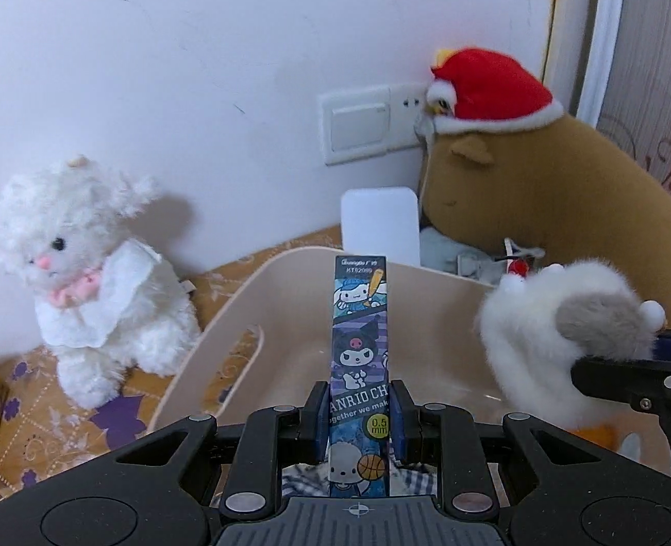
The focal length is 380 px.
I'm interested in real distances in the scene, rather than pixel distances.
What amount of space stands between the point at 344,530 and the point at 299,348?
289mm

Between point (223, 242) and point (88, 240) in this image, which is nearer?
point (88, 240)

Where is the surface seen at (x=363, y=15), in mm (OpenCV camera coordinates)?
(25, -273, 342)

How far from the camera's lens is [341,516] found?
57 mm

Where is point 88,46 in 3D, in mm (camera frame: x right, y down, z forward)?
(-215, -198, 239)

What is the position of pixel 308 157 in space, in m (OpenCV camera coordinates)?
(-0.031, -0.132, 0.430)

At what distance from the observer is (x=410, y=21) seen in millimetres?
368

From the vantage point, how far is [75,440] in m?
0.291

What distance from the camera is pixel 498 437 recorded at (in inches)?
3.35

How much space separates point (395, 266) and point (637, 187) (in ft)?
1.009

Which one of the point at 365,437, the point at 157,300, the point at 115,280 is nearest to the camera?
the point at 365,437

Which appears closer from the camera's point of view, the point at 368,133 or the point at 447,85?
the point at 447,85

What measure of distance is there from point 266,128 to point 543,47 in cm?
45.0

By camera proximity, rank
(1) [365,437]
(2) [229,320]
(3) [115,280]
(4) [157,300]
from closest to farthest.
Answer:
(1) [365,437] → (2) [229,320] → (3) [115,280] → (4) [157,300]

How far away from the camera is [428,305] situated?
0.281 m

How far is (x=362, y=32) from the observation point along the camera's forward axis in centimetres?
35.6

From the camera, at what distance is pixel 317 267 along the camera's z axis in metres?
0.293

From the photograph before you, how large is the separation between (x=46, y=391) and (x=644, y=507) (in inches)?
19.18

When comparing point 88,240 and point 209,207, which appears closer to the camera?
point 88,240

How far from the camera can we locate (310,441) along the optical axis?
95mm

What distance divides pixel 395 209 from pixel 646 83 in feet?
1.545

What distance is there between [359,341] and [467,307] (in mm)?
151

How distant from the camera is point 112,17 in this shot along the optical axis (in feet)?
0.767
